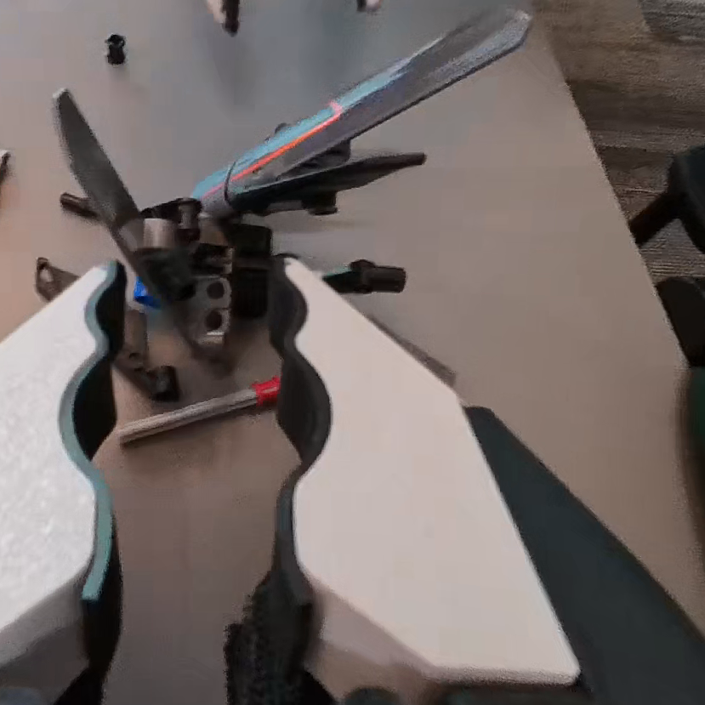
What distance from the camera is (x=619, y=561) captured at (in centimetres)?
8.1

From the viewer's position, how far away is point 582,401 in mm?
234

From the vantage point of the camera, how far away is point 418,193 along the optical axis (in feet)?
0.832

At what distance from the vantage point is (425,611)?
7.1 centimetres

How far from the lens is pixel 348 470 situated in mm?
85

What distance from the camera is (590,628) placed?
0.073 metres

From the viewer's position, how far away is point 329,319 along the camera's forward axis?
113 millimetres
